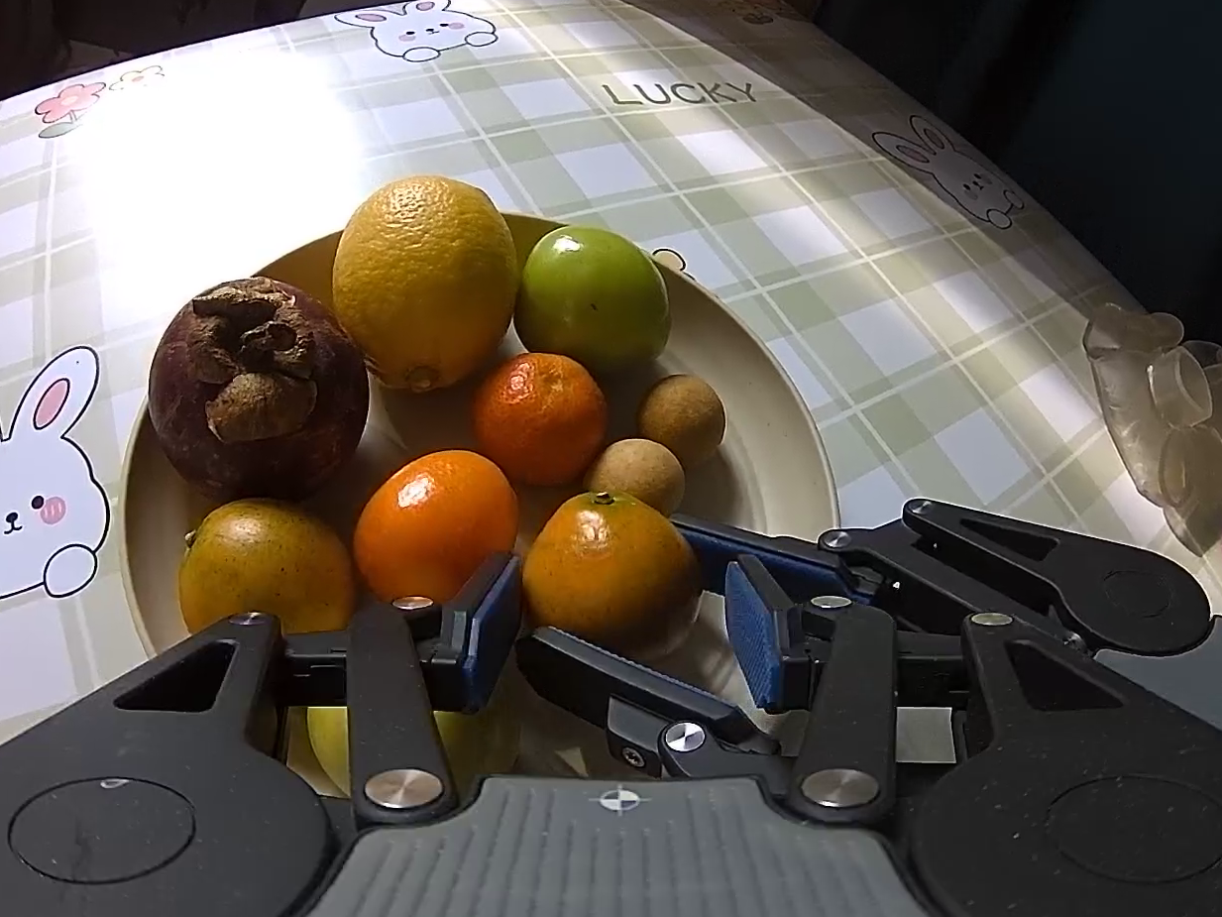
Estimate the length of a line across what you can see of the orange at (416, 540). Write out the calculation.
Physical span: about 4.2 cm
Edges: (365, 581), (502, 472)
Span in the image = sqrt((502 - 365)^2 + (581 - 472)^2) = 175 px
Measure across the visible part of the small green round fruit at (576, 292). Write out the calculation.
Physical span: about 4.6 cm
Edges: (522, 274), (669, 325)
Span in the image = sqrt((669 - 522)^2 + (325 - 274)^2) = 156 px
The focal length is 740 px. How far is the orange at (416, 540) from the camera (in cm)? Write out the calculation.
Distance = focal length * physical span / span in the image = 740 * 4.2 / 175 = 17.8 cm
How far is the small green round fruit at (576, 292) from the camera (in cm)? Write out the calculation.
Distance = focal length * physical span / span in the image = 740 * 4.6 / 156 = 21.8 cm
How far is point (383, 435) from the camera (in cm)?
21.0
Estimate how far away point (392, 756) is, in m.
0.066
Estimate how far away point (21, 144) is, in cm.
25.6
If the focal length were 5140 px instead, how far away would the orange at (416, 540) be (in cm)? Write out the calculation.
Distance = focal length * physical span / span in the image = 5140 * 4.2 / 175 = 123.4 cm
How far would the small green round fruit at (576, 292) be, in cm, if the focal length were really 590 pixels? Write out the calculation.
Distance = focal length * physical span / span in the image = 590 * 4.6 / 156 = 17.4 cm
